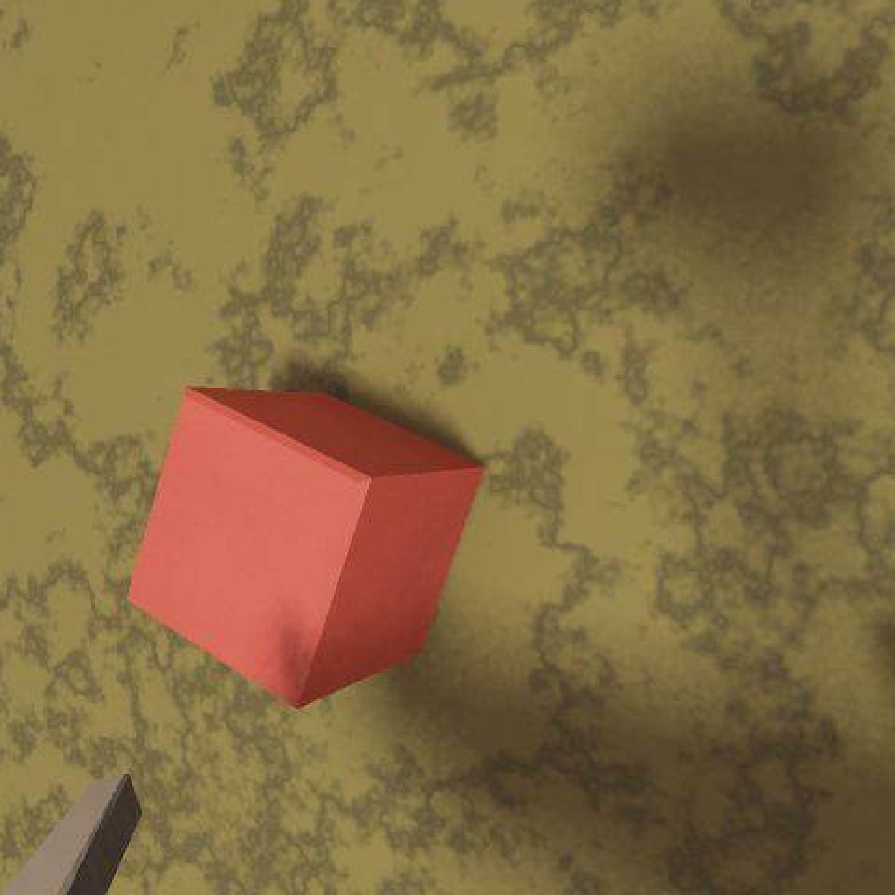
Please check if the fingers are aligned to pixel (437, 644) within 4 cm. no
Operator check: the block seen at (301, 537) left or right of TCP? left
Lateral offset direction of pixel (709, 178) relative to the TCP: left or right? right
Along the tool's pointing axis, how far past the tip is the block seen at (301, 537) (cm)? around 5.7 cm
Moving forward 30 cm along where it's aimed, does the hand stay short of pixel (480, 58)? no
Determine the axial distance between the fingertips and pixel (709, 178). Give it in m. around 0.107 m
